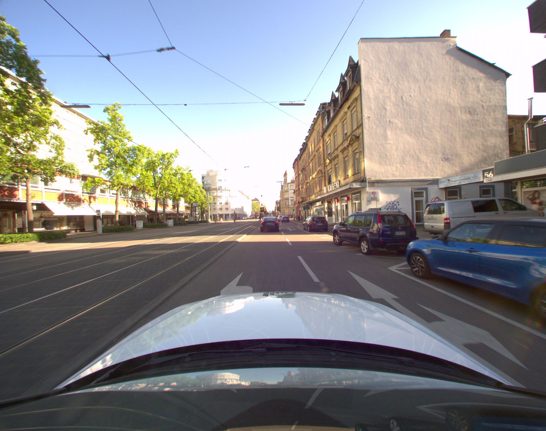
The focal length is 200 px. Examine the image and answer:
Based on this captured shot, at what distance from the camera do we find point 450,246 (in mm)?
4191

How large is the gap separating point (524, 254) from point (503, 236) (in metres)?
0.54

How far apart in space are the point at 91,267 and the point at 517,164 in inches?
752

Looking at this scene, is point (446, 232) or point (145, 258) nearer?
point (446, 232)

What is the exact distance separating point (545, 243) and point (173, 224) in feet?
164

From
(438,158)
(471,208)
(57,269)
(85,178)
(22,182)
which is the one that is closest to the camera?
(57,269)

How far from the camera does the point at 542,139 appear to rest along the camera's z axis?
9865 millimetres

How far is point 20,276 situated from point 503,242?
37.8 feet

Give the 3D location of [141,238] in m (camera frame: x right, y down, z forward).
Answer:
(-12.30, 2.19, 18.54)

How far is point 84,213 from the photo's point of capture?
2690cm

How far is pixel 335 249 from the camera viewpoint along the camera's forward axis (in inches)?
358

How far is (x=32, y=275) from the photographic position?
5.93 metres

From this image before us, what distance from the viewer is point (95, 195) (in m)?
29.7

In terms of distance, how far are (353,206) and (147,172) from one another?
3365 cm

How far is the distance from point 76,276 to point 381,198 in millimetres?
18275

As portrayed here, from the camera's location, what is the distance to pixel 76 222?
31.6 metres

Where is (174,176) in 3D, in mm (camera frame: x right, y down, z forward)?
(-20495, -7449, 40788)

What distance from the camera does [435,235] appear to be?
4.51 metres

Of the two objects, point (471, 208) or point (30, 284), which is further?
point (471, 208)

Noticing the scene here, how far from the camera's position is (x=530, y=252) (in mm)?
2952

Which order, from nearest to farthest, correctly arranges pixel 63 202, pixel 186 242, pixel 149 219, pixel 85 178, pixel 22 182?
pixel 186 242 < pixel 22 182 < pixel 63 202 < pixel 85 178 < pixel 149 219

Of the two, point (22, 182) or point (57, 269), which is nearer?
point (57, 269)

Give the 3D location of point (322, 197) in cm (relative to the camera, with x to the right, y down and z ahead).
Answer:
(604, -217, 2693)
